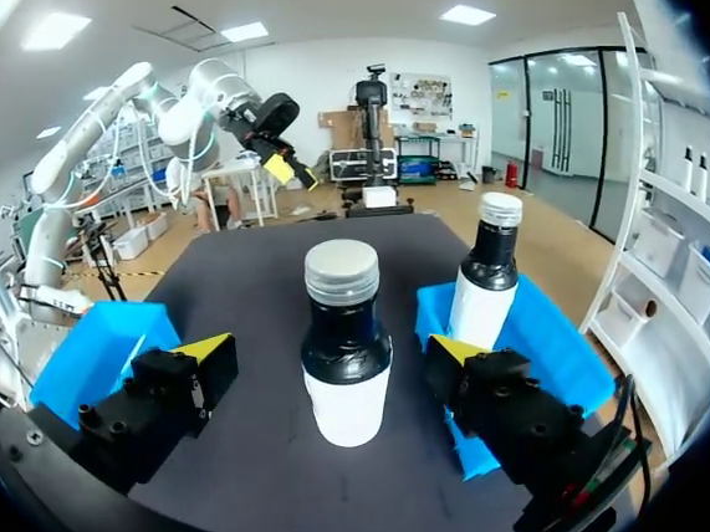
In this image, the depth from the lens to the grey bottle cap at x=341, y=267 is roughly 130 millimeters.
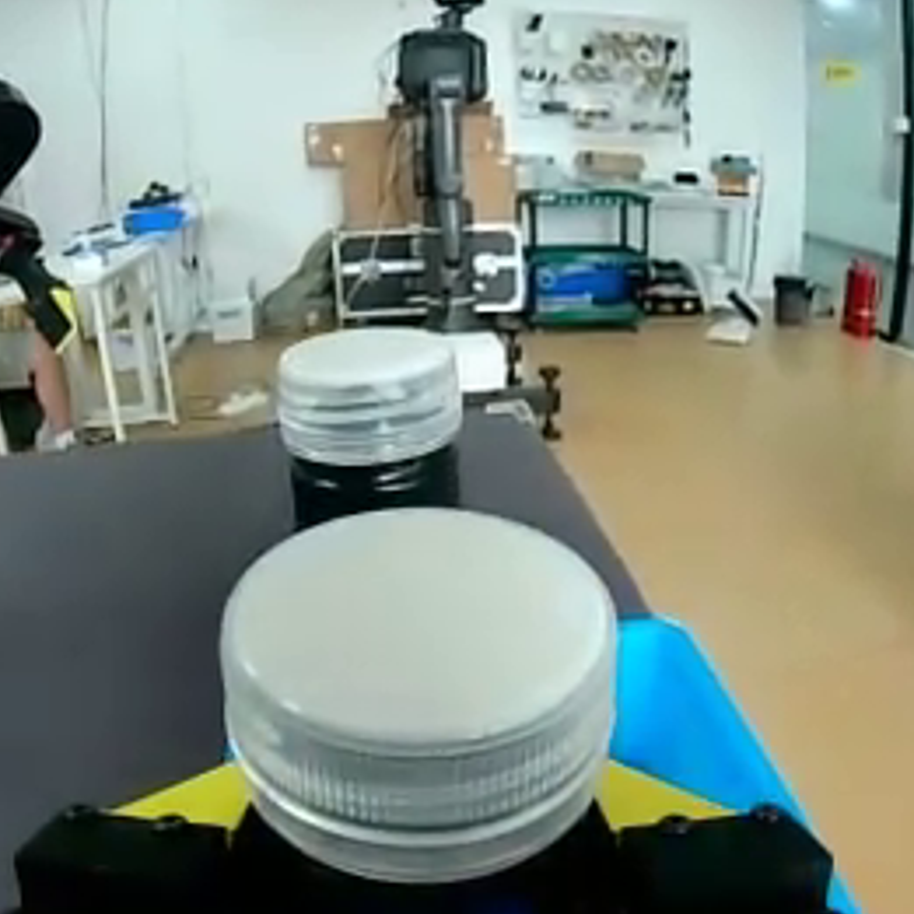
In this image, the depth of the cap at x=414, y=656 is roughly 75 millimeters.
